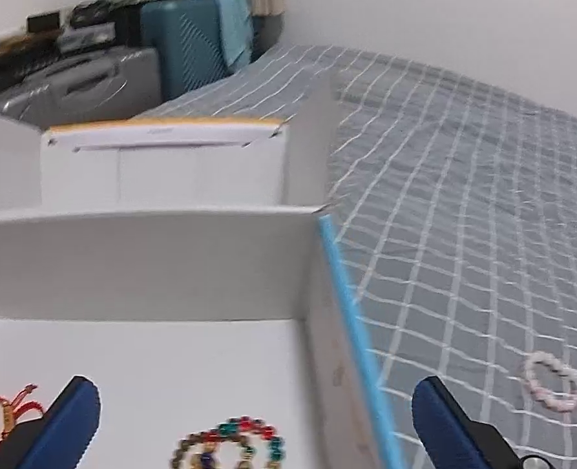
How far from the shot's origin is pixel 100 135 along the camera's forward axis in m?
0.484

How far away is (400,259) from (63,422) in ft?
1.387

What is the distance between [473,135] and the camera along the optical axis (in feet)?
2.727

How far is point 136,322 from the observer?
1.134 feet

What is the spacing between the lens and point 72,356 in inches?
12.01

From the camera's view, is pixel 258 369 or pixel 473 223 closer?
pixel 258 369

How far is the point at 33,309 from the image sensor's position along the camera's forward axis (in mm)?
324

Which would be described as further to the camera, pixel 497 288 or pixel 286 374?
pixel 497 288

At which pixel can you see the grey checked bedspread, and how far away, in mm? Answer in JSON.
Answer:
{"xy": [539, 254], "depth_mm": 510}

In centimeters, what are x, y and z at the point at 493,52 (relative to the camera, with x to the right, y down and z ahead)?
(59.7, -54.1, 96.2)

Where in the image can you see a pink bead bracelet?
(555,390)

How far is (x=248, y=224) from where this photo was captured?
303 mm

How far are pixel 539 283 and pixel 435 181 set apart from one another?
0.884 feet

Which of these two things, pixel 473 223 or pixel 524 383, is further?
pixel 473 223

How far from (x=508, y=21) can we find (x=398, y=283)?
967 mm

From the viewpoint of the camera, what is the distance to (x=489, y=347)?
352 millimetres

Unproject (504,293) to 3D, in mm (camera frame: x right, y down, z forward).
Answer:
(258, 64, 422)

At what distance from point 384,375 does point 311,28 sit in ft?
3.873

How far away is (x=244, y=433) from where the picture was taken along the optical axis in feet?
0.882
